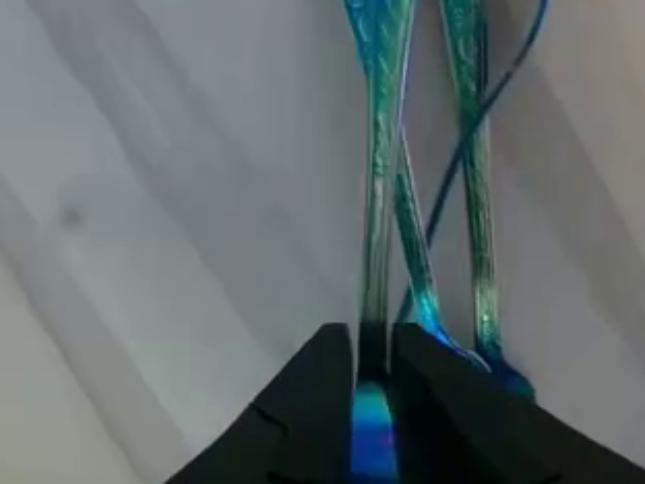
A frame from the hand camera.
[request] What's the depth of the spot at (213, 174) in this frame?
[reply] 171 mm
[request] What's the depth of the spot at (87, 441) in this frame?
[reply] 188 mm
[request] What's the depth of the spot at (321, 238) in this frame?
[reply] 171 mm
[request] What's the depth of the spot at (104, 247) in this frame?
[reply] 177 mm
[request] What's the depth of the spot at (224, 478) in this frame?
[reply] 60 mm
[request] What's the depth of the spot at (269, 443) in this frame?
[reply] 67 mm
